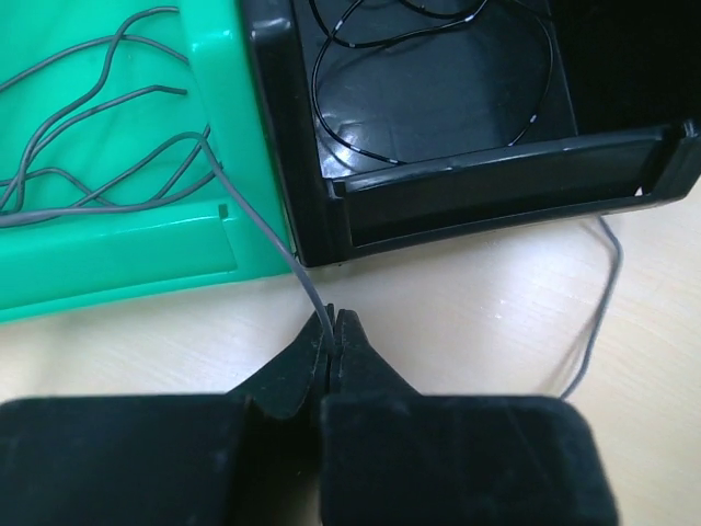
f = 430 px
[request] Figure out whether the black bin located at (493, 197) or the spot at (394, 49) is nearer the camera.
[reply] The black bin located at (493, 197)
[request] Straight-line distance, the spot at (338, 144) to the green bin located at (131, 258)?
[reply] Roughly 78 mm
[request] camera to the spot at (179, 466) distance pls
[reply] Roughly 31 mm
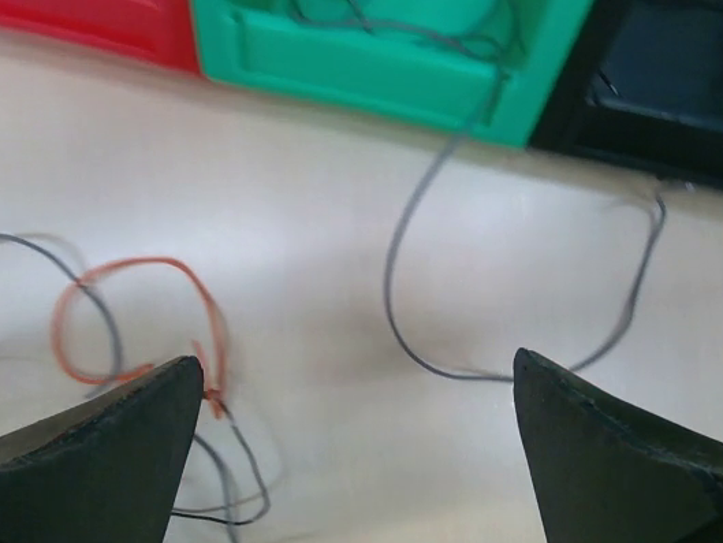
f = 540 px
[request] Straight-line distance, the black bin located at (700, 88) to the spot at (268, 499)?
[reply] Roughly 253 mm
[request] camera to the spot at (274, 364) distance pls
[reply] Roughly 233 mm
